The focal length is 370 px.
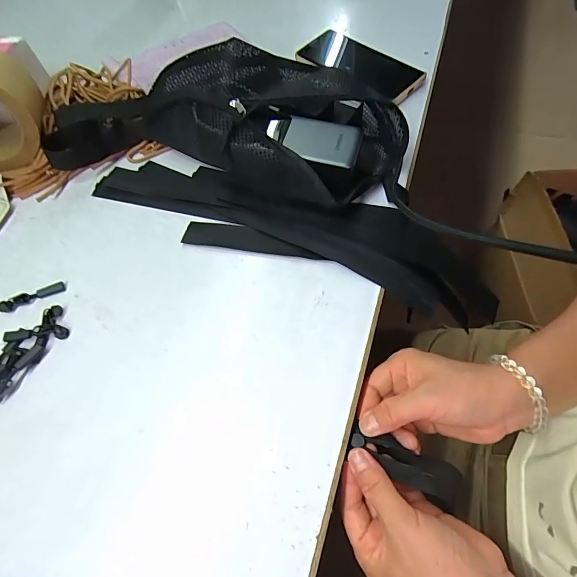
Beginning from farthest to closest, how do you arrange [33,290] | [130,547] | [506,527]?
[33,290], [506,527], [130,547]

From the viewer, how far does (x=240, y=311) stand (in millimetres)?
337

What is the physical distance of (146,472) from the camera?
0.917ft

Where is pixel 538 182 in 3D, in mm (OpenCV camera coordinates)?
(563, -240, 828)

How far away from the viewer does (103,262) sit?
36.5 centimetres

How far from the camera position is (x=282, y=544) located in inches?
9.80

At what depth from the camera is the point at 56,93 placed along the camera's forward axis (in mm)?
443

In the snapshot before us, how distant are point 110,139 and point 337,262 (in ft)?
0.961

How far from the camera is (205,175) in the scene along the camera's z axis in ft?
1.343

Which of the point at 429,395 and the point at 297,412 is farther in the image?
the point at 297,412

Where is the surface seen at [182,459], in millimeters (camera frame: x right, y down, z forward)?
(-82, 132, 284)

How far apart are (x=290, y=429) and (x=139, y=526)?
0.126 metres

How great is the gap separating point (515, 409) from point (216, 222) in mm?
306

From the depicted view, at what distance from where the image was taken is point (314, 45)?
503mm

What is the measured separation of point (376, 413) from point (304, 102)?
0.303m

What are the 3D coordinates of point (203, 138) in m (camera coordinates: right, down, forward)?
(-0.091, -0.161, 0.394)

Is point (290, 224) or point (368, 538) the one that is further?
point (290, 224)

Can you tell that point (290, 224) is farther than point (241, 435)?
Yes

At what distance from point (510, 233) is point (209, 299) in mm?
870

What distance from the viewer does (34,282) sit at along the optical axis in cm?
35.5

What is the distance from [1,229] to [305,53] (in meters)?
0.431

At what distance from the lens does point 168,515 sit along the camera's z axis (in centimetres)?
26.4

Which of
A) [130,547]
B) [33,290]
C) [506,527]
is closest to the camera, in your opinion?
[130,547]
